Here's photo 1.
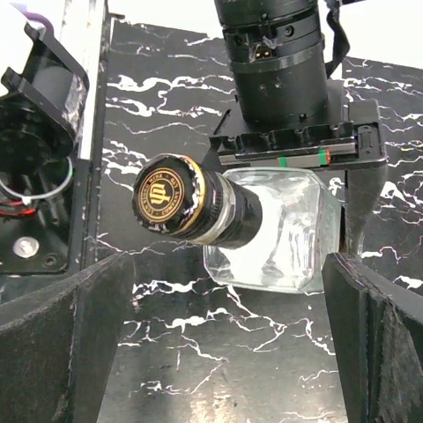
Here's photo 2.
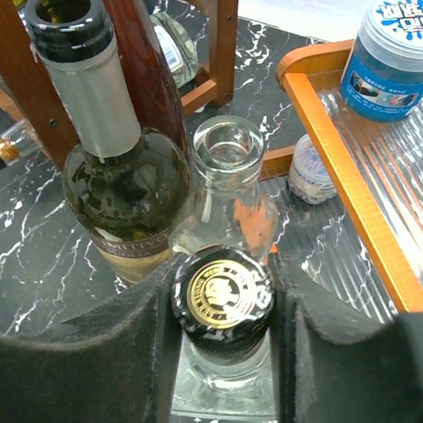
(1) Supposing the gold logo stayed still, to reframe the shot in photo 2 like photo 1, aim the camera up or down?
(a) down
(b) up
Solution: a
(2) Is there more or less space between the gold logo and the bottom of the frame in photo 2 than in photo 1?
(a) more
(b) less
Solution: b
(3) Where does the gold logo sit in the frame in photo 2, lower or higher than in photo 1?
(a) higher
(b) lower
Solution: b
